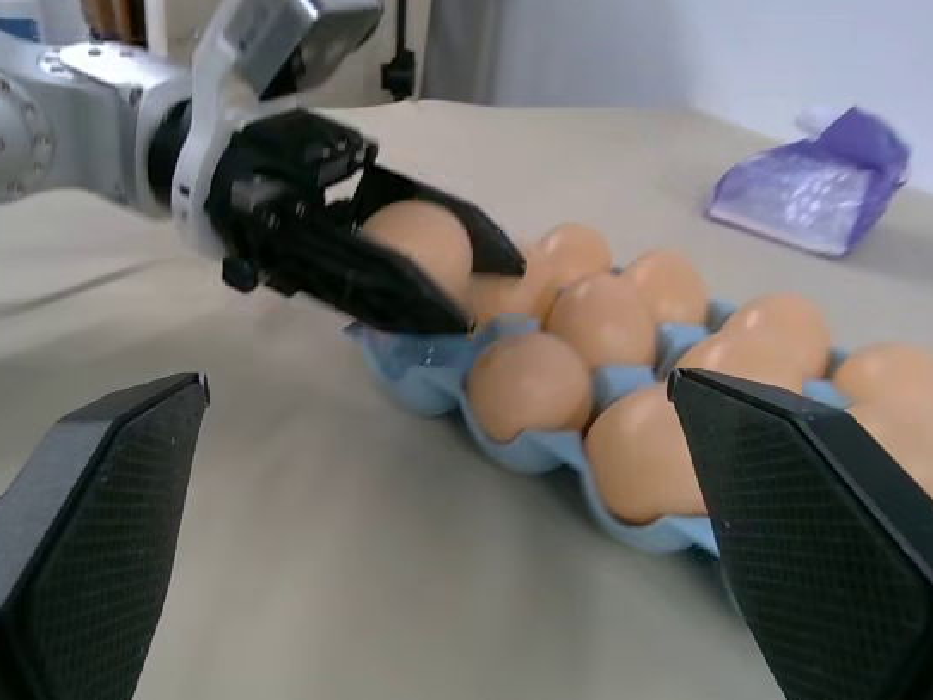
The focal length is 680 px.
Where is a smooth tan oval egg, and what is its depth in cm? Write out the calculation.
Position in the image: (667, 279)
Endpoints: (646, 253), (699, 323)
Size in the image = √((699 - 646)² + (323 - 253)²) = 88 px
True size ≈ 3.9 cm
Depth = focal length × true size / size in the image = 680 × 3.9 / 88 = 30.1 cm
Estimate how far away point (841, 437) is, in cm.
7.2
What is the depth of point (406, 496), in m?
0.226
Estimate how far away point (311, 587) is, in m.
0.193
